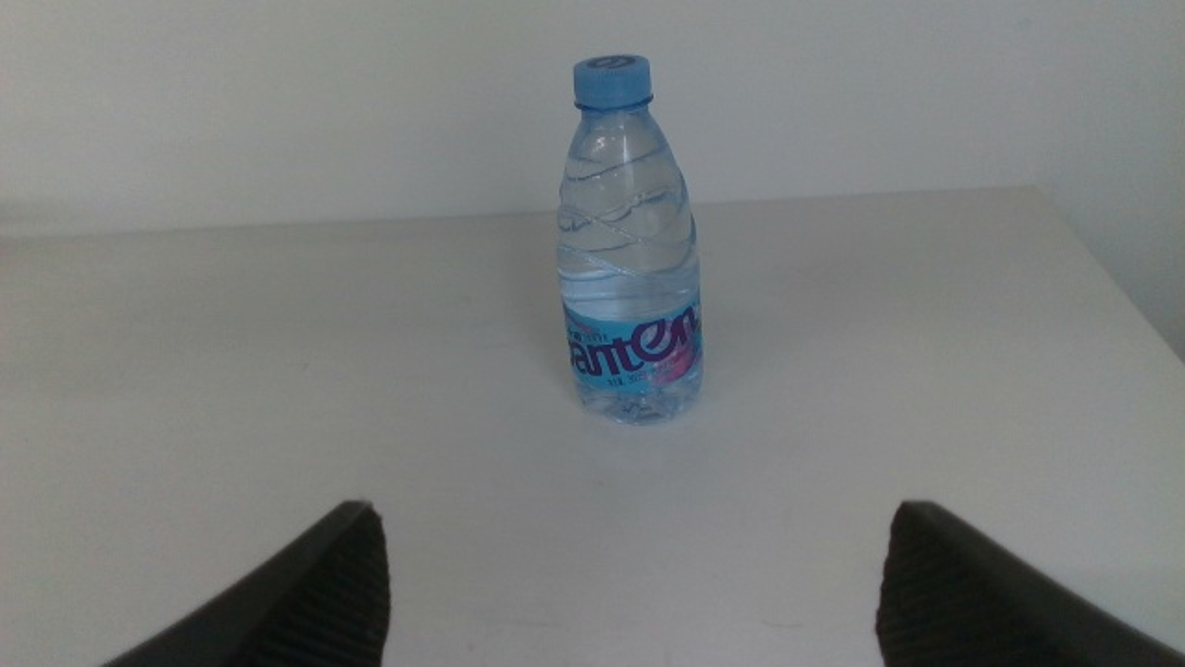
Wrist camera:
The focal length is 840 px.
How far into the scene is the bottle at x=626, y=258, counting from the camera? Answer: 0.356 metres
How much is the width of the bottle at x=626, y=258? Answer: 0.061 metres
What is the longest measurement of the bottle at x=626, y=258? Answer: 0.168 metres
